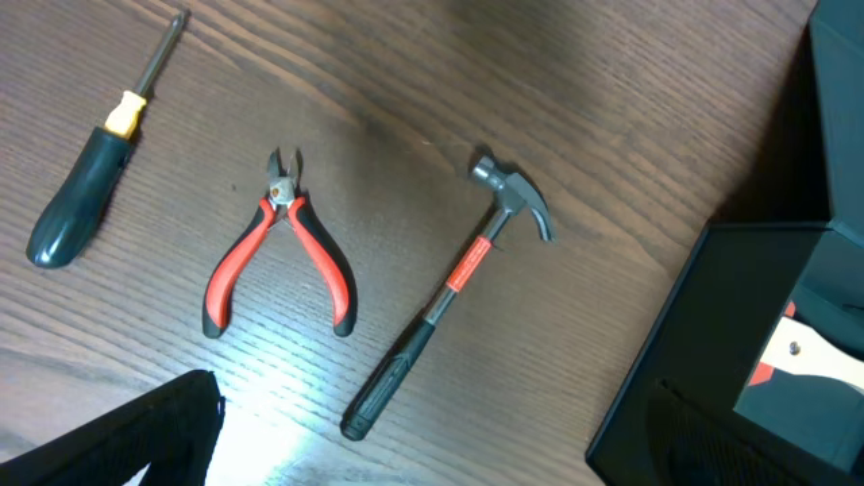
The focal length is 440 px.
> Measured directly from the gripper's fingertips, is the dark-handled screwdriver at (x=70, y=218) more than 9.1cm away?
Yes
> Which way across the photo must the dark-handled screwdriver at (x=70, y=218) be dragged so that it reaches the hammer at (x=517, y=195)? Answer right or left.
Right
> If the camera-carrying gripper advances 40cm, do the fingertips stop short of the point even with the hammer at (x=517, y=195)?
No
